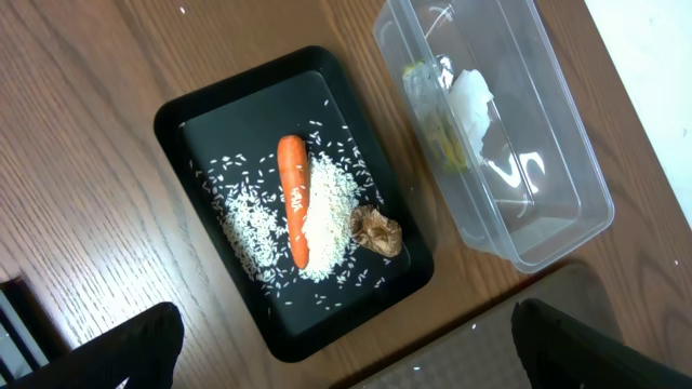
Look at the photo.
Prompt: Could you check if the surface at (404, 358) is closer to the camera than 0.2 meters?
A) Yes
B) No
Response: B

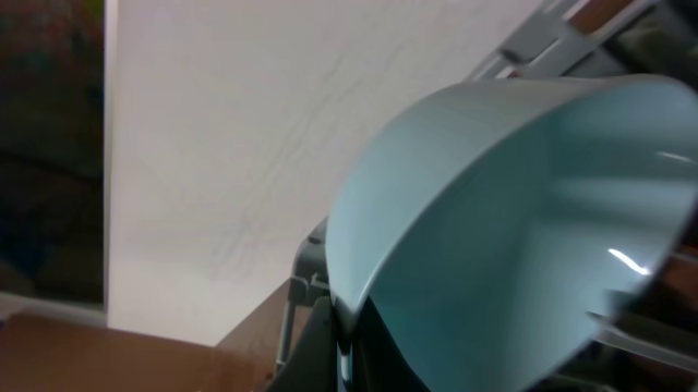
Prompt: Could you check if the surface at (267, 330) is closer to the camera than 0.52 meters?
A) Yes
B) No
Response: B

